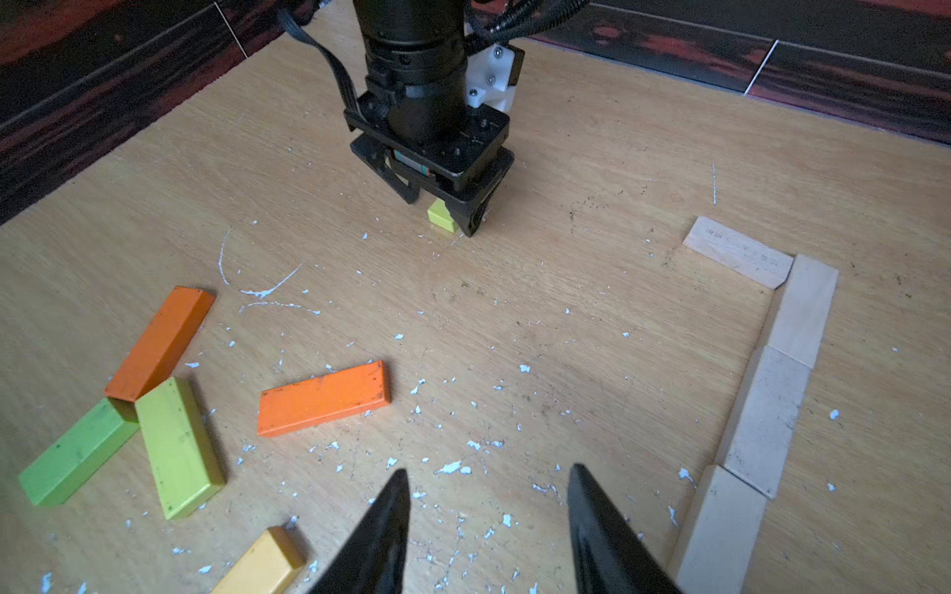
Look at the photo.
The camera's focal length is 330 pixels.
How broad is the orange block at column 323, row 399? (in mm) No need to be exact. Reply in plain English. The true width of the orange block at column 323, row 399 is 31 millimetres.
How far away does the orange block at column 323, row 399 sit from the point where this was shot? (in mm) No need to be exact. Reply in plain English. Looking through the camera, the orange block at column 323, row 399 is about 236 millimetres away.
